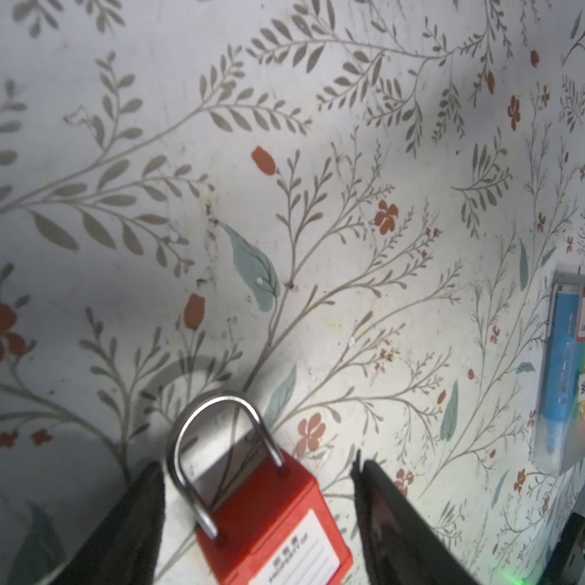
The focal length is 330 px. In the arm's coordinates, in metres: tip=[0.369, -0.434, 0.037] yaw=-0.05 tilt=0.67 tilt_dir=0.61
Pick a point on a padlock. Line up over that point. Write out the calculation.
Padlock: at (271, 539)
Where the gripper would land: (226, 452)
Error right in the picture: about 0.006 m
Error up in the picture: about -0.019 m
Picture right, in the arm's axes = (cos(yaw), sin(yaw)) = (cos(-0.05), sin(-0.05)) = (0.999, -0.050)
Picture up, in the arm's axes = (-sin(yaw), cos(yaw)) = (0.050, 0.999)
Move = error right * picture right + error up * picture up = 0.006 * (0.999, -0.050) + (-0.019) * (0.050, 0.999) = (0.005, -0.019) m
New position = tip + move = (0.369, -0.434) + (0.005, -0.019) = (0.374, -0.453) m
Distance to move = sqrt(0.005^2 + (-0.019)^2) = 0.01965 m
Lined up to begin with (within 0.02 m)? 0.01965 < 0.02, so yes
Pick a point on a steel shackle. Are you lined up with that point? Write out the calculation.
Steel shackle: at (209, 399)
Where the gripper would land: (226, 452)
Error right in the picture: about -0.007 m
Error up in the picture: about 0.020 m
Picture right, in the arm's axes = (cos(yaw), sin(yaw)) = (cos(-0.05), sin(-0.05)) = (0.999, -0.050)
Picture up, in the arm's axes = (-sin(yaw), cos(yaw)) = (0.050, 0.999)
Move = error right * picture right + error up * picture up = -0.007 * (0.999, -0.050) + 0.020 * (0.050, 0.999) = (-0.006, 0.020) m
New position = tip + move = (0.369, -0.434) + (-0.006, 0.020) = (0.363, -0.414) m
Distance to move = sqrt((-0.006)^2 + 0.020^2) = 0.021 m
Lined up (within 0.02 m)? 0.021 >= 0.02, so no
